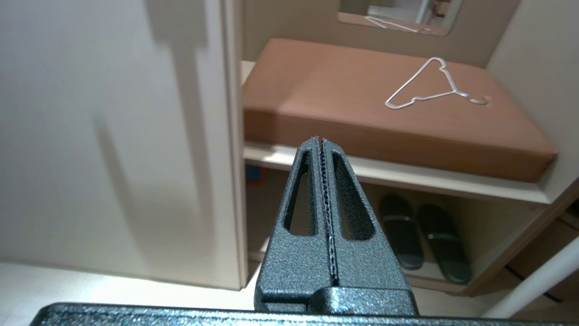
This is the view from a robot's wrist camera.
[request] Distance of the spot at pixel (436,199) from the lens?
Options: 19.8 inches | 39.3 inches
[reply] 39.3 inches
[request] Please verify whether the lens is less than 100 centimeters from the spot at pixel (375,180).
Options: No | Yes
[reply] Yes
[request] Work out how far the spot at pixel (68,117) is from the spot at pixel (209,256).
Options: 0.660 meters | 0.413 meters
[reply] 0.413 meters
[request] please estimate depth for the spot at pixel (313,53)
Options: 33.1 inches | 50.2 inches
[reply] 33.1 inches
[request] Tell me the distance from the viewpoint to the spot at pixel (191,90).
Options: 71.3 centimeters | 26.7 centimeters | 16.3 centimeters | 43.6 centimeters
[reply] 43.6 centimeters
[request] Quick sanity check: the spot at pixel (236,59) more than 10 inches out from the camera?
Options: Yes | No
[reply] Yes
